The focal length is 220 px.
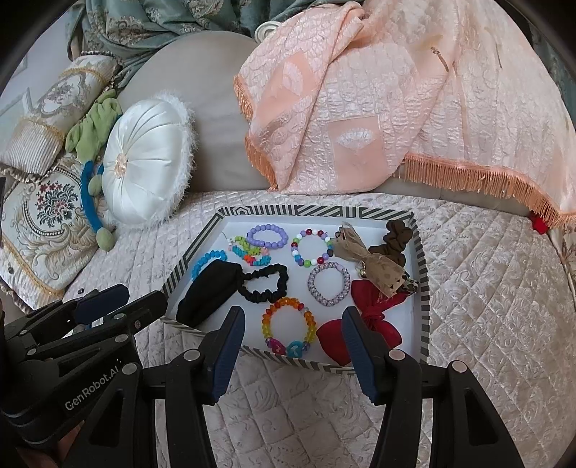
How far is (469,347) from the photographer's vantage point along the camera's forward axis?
6.64 inches

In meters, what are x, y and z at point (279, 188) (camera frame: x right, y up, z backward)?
(-0.022, 0.143, -0.460)

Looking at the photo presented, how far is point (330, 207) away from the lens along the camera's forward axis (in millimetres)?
325

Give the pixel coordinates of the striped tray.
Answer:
(422, 288)

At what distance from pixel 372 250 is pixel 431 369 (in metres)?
0.225

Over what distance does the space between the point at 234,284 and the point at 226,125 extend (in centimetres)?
39.0

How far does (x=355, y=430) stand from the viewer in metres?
0.148

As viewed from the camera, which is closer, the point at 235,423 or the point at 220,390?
the point at 220,390

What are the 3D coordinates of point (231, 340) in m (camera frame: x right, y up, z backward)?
(-0.026, -0.038, -0.092)

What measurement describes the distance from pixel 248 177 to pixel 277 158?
0.130 meters

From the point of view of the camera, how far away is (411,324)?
0.207m

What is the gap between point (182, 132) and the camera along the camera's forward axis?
416mm

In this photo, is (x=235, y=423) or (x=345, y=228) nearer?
(x=235, y=423)

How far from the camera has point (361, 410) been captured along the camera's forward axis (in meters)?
0.160

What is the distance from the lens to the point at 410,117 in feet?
0.862

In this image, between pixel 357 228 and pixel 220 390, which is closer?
pixel 220 390

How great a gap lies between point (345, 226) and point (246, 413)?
25.2cm

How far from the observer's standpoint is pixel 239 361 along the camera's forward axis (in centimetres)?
22.3
